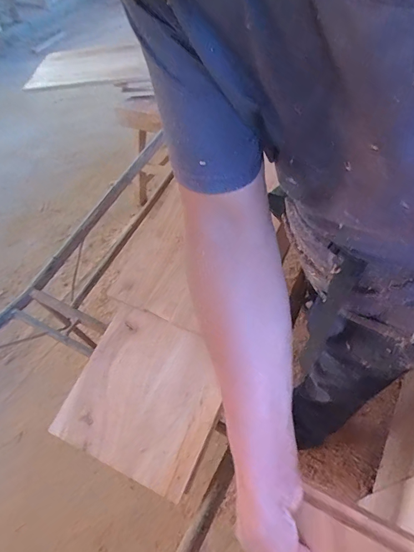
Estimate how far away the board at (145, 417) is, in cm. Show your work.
Edges: (191, 332), (114, 469)
Actual size ≈ 31.5 cm
Size in the image = √((191 − 114)² + (469 − 332)²) = 157 px
Focal length ≈ 380 px
Distance = focal length × actual size ÷ size in the image = 380 × 31.5 ÷ 157 = 76.2 cm
